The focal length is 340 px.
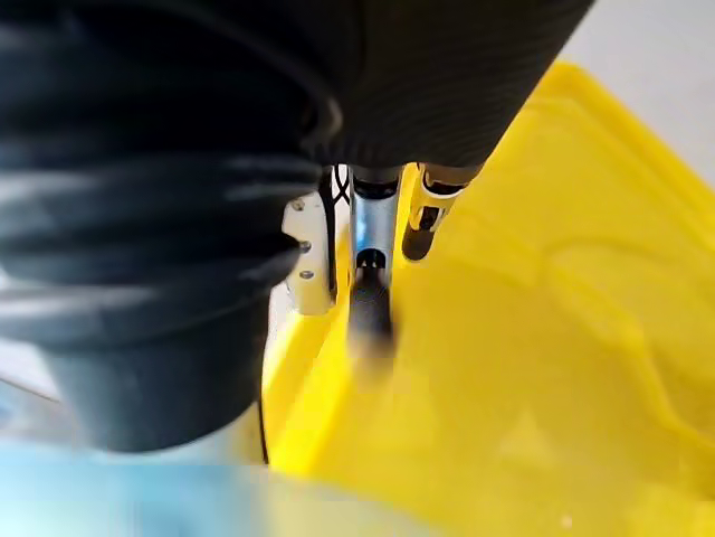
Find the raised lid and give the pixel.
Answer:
(536, 335)

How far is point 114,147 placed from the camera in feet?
0.135

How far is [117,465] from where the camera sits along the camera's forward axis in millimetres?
62

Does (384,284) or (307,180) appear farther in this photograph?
(384,284)

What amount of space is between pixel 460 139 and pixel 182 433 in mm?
78

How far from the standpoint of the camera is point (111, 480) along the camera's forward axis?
0.225ft

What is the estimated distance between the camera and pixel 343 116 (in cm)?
6.1

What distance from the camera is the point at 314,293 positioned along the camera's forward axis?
13.8 cm

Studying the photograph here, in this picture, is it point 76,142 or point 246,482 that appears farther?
point 246,482

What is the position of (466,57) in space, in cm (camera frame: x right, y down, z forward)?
(1.7, -3.3, 5.0)

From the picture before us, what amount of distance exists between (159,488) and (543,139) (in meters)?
0.306

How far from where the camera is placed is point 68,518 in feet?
0.220

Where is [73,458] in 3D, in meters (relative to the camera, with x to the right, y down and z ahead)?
(-0.060, 0.038, 0.073)

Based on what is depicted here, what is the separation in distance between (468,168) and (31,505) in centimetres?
13.0

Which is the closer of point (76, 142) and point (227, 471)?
point (76, 142)

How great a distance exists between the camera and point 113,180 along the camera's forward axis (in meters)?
0.042

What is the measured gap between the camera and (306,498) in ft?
0.364

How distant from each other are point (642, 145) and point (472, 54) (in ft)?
1.034
